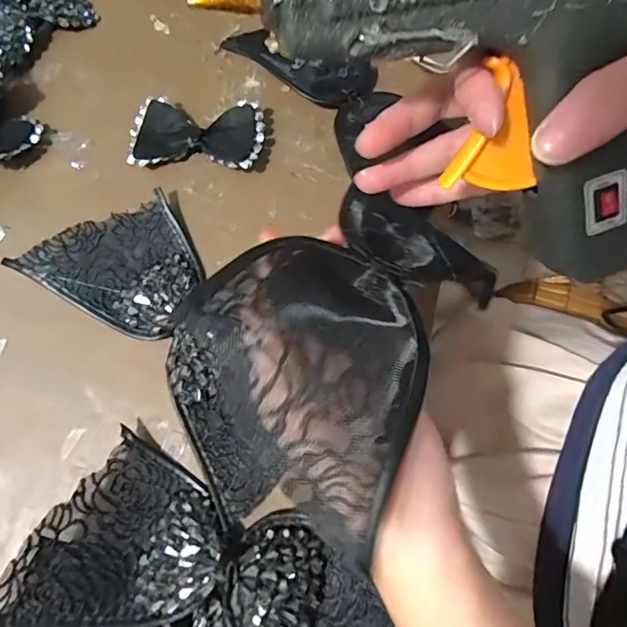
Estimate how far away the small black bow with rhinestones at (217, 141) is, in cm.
36.3
